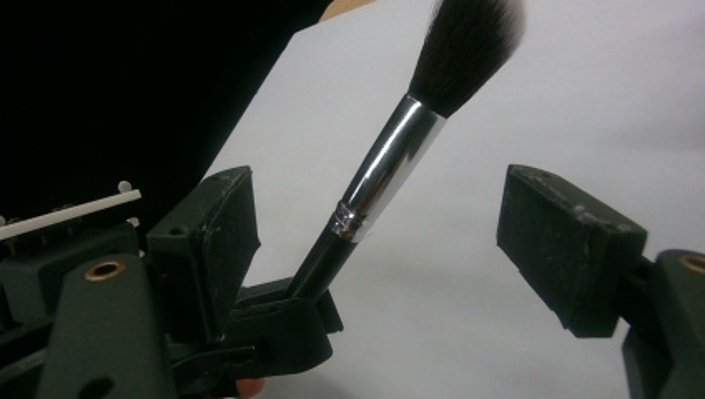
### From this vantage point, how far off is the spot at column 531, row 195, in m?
0.088 metres

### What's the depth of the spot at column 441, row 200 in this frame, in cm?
23.7 centimetres

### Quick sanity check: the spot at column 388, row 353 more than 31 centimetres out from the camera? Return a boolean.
False

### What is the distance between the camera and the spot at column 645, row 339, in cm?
6.3 centimetres

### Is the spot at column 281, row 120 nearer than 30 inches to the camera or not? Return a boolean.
True

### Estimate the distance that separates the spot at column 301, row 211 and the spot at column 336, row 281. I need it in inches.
3.4 inches

